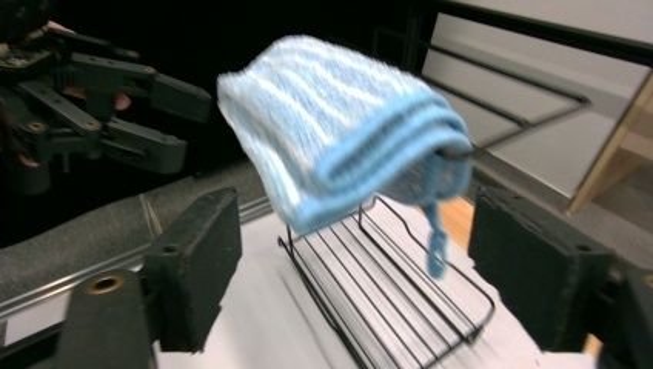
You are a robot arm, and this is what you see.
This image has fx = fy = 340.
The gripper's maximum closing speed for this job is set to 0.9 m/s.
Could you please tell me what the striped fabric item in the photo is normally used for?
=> It looks like a towel, which is normally used for drying or wiping things.
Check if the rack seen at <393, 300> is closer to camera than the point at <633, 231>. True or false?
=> True.
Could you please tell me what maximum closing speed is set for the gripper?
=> The maximum closing speed is set to 0.9 m/s.
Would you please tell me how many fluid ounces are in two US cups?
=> Two US cups contain 16 US fluid ounces.
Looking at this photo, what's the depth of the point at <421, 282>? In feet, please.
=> Approx. 1.3 ft.
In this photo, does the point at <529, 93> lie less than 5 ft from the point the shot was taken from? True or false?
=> True.
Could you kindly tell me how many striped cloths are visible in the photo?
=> There is one striped cloth.
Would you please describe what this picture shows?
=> A folded light blue and white striped cloth hangs on a black metal bar above a black wire rack on a white surface, with black gripper fingers at the sides and another robotic gripper at the upper left.
